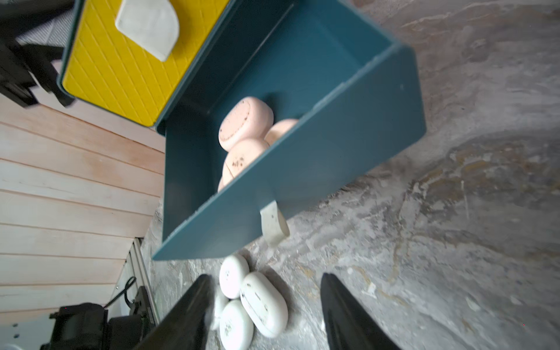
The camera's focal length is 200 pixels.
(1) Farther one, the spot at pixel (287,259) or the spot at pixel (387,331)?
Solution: spot at pixel (287,259)
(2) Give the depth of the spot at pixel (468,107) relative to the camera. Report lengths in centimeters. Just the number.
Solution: 15.3
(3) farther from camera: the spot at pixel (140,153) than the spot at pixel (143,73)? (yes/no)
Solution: Yes
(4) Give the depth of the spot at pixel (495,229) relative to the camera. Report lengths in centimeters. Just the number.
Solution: 12.6
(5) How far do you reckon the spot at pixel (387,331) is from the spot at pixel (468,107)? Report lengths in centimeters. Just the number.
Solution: 17.3
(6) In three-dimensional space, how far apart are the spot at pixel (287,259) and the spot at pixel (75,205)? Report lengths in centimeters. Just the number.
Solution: 59.3
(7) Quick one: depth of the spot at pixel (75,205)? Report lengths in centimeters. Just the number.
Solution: 50.7
